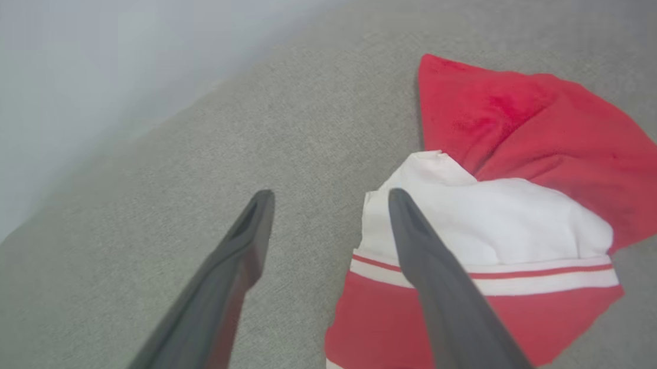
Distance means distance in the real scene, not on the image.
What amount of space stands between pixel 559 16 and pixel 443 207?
0.274m

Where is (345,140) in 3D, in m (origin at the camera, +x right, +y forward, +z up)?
(0.015, 0.278, 0.042)

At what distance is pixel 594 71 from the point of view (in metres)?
0.255

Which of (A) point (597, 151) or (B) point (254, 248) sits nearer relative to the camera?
(B) point (254, 248)

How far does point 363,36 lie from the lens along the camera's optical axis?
0.324m

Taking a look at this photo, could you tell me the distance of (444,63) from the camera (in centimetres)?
26.2

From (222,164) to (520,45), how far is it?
0.327 m

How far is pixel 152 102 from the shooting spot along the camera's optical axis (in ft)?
1.647

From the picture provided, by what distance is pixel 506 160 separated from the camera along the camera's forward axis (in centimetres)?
19.9

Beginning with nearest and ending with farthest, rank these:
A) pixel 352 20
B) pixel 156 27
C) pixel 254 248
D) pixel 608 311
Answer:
pixel 254 248
pixel 608 311
pixel 352 20
pixel 156 27

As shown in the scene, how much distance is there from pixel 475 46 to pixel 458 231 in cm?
21.4

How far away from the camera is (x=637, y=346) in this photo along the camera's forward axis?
0.195 meters

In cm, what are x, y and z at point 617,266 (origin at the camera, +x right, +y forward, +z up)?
(22.6, 20.8, -6.5)

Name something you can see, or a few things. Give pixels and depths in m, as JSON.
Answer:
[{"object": "garment", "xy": [533, 139], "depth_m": 0.194}]

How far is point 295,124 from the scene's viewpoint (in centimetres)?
29.6

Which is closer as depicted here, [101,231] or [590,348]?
[590,348]

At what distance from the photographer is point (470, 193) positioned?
179 mm
